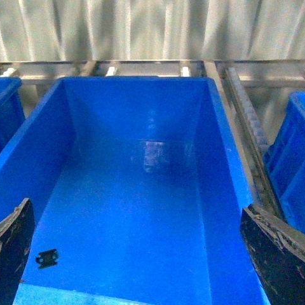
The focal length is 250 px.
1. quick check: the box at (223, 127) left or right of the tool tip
From what I can see, right.
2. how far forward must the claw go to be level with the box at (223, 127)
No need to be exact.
34 centimeters forward.
